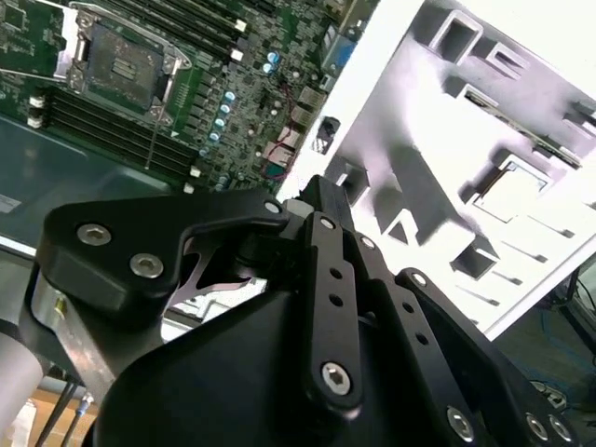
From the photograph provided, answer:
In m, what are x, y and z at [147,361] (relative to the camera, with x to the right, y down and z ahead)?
(-0.025, 0.023, 0.061)

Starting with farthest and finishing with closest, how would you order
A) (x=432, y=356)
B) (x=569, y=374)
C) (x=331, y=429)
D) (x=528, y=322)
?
(x=569, y=374), (x=528, y=322), (x=432, y=356), (x=331, y=429)

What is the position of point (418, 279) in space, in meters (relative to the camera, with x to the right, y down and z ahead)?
(0.041, 0.020, 0.123)

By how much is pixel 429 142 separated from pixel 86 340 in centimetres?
34.7

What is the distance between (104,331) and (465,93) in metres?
0.32

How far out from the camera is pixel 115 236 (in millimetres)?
78

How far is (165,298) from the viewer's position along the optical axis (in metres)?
0.07

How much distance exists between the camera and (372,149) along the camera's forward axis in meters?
0.36

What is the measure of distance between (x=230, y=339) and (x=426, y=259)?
0.40 meters

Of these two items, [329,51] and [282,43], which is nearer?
[329,51]

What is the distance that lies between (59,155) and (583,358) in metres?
2.22

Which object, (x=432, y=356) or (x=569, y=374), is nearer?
(x=432, y=356)

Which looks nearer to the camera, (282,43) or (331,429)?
(331,429)

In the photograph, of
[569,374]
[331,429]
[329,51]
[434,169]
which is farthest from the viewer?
[569,374]

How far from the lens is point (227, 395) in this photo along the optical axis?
61mm

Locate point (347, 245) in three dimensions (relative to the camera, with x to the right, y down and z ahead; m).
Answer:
(0.018, 0.009, 0.129)

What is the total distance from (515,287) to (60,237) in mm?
505

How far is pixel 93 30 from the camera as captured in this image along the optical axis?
0.983 feet

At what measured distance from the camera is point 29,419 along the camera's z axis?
2.747 ft

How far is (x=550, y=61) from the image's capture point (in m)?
0.32

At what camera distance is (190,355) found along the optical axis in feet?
0.21

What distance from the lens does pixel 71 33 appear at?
0.971 feet

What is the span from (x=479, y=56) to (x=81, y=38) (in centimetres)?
33.0
